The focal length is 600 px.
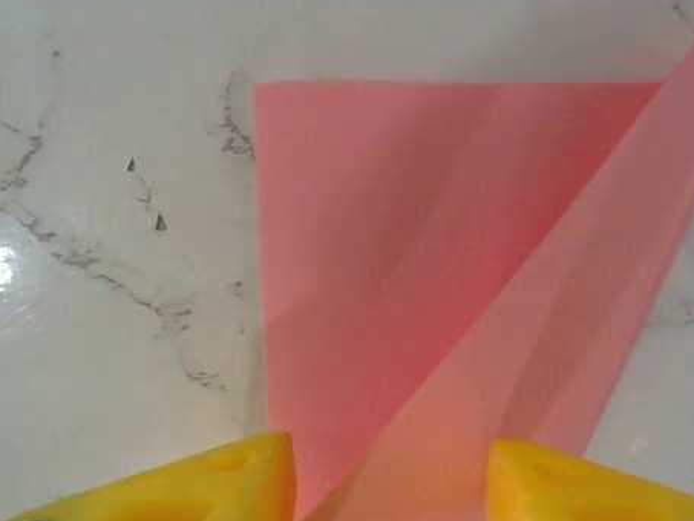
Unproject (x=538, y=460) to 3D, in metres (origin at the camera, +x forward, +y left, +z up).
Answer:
(0.080, -0.026, -0.027)

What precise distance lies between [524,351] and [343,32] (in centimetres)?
5.8

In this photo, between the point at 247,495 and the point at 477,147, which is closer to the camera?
the point at 247,495

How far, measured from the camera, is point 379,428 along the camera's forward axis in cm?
10.5

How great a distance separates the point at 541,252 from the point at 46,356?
83 millimetres

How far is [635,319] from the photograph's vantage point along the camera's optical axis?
10.5 cm

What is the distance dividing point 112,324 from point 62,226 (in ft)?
0.059

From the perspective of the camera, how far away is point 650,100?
97 millimetres

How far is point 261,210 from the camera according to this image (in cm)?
10.1

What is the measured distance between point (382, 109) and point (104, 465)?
0.253 ft

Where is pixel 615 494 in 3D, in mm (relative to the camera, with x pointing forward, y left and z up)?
(71, -32, -28)

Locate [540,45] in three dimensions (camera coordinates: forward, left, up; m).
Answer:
(0.097, -0.032, 0.036)

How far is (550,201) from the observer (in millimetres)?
99

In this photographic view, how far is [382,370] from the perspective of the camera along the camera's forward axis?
10.4 centimetres

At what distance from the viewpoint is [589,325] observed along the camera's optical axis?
0.098 m

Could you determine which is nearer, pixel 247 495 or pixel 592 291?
pixel 247 495

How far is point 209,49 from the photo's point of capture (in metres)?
0.096

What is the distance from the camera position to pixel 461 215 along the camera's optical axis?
0.099 meters

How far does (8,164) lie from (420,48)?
0.224 ft

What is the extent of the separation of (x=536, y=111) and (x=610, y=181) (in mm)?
17
